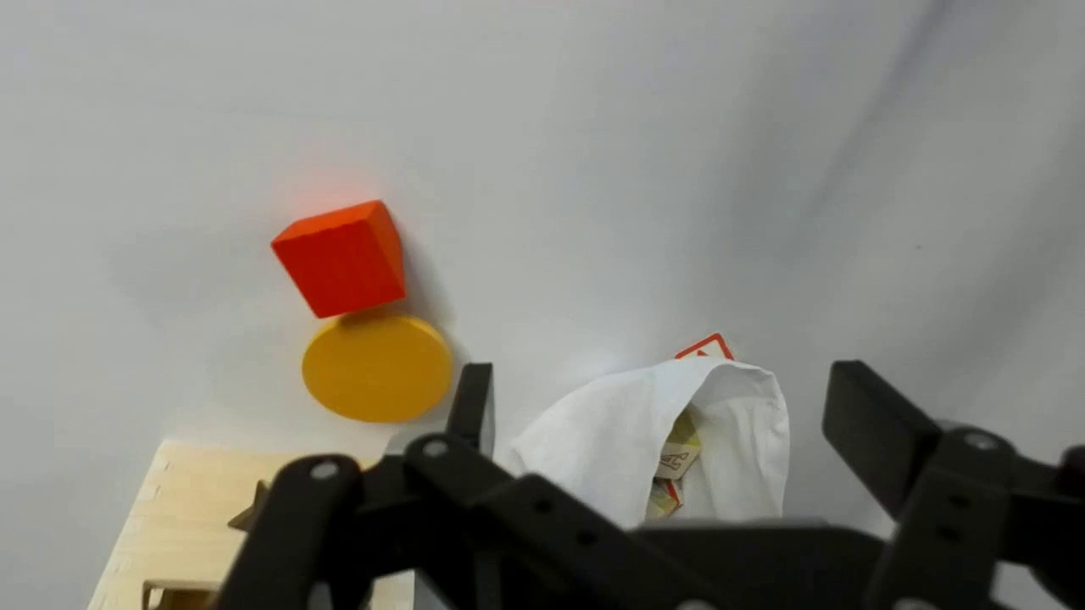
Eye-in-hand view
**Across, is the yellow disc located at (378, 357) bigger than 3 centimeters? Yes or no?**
Yes.

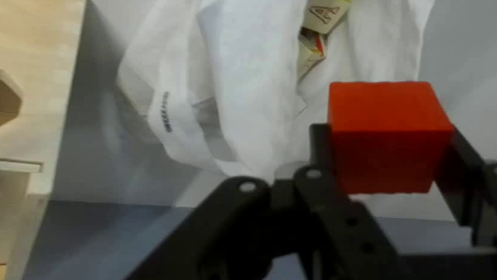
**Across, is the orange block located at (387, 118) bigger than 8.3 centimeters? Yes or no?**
No.

